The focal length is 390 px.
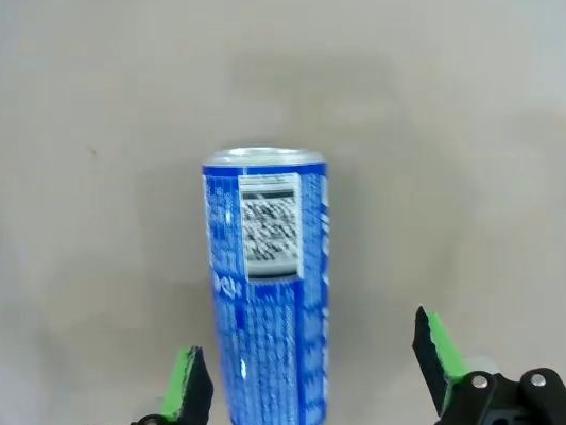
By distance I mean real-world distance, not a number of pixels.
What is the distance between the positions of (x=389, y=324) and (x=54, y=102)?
0.719ft

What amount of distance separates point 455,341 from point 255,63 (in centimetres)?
19.1

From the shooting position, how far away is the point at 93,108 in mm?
177

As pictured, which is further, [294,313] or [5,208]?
[5,208]

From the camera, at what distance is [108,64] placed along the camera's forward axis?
0.566 ft

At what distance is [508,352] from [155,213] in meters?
0.230

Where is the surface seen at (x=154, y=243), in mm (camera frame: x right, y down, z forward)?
(-66, 16, 191)

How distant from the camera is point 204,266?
194mm

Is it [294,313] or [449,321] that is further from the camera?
[449,321]

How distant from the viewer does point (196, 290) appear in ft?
0.645

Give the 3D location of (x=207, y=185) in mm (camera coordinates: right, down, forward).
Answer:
(-29, -10, 145)

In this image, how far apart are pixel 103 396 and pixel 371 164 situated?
0.704ft

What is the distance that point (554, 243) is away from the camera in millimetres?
196

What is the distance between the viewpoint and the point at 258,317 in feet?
0.478

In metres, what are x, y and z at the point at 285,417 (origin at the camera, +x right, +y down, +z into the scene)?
(0.001, 0.091, 0.155)

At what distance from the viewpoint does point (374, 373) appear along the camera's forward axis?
20.9 centimetres

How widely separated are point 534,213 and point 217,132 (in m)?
0.182

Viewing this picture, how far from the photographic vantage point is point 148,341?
0.663 ft

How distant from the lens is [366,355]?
206 mm

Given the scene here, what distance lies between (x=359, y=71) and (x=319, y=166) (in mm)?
65
